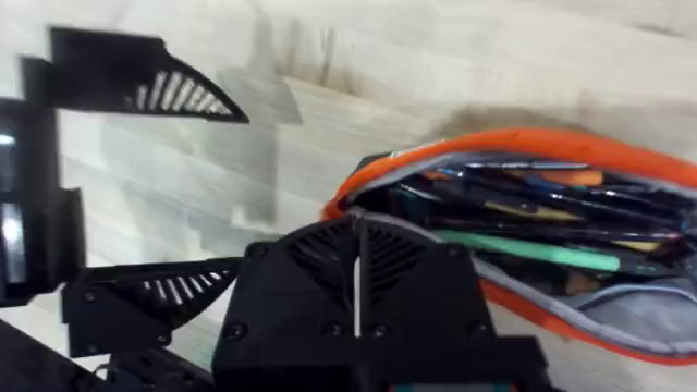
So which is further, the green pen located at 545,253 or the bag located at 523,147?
Farther: the green pen
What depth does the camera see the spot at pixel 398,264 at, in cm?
Somewhere near 14.6 centimeters.
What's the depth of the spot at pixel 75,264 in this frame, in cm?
Approximately 23.6 centimeters.
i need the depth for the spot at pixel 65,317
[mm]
216 millimeters, roughly.
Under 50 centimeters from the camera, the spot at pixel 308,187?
Yes
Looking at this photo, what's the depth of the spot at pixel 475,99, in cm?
Estimated at 28.7 centimeters.
